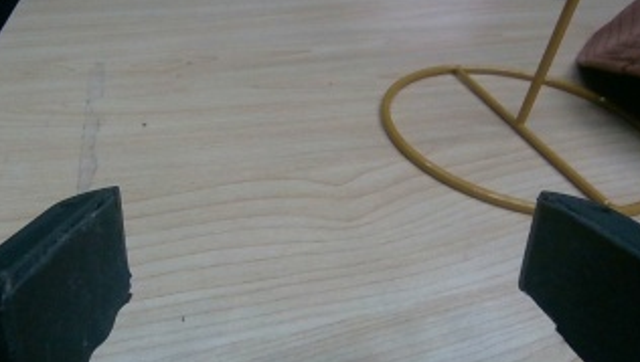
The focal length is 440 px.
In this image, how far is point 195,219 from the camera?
0.630ft

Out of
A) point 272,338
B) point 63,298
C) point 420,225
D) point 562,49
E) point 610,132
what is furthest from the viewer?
point 562,49

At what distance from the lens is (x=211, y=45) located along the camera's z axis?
0.34m

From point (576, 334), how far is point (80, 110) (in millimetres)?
269

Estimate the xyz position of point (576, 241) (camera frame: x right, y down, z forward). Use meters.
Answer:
(0.047, 0.011, 0.084)

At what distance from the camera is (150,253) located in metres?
0.17

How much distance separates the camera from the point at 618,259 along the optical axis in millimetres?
75

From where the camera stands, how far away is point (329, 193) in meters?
0.21

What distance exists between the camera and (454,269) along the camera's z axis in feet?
0.59

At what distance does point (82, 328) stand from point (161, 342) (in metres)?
0.08

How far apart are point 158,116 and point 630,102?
1.014 feet

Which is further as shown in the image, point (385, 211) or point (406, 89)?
point (406, 89)

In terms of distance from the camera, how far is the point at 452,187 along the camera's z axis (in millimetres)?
226

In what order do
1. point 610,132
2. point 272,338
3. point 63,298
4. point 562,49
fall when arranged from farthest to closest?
1. point 562,49
2. point 610,132
3. point 272,338
4. point 63,298

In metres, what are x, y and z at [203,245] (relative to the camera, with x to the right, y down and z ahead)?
(-0.049, 0.027, 0.180)

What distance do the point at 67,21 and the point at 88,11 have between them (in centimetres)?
3.0

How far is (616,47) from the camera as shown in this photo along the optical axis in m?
0.31

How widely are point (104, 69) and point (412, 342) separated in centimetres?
27.1

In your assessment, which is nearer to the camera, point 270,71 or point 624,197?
point 624,197

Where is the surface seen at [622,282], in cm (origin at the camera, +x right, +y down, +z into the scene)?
(4.8, 1.6, 7.4)

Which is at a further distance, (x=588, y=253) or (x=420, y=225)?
(x=420, y=225)

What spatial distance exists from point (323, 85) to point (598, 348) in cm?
24.6

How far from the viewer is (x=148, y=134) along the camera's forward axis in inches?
9.53
